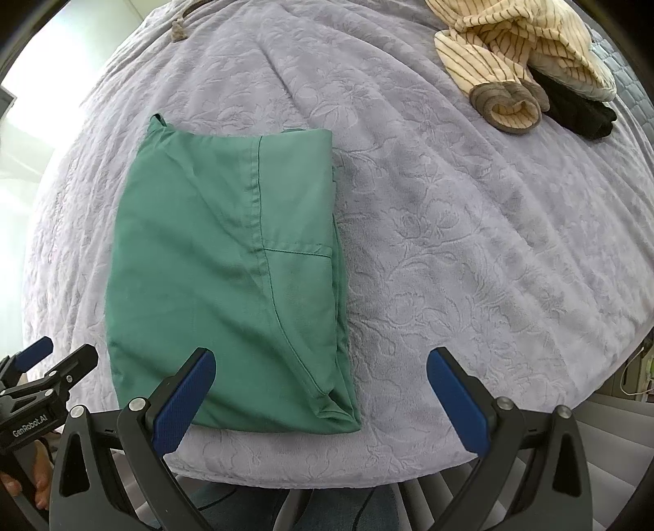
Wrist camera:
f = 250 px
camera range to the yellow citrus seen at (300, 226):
Not in frame
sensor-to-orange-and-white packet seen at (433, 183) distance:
Not visible
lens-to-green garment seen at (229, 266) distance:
230 mm
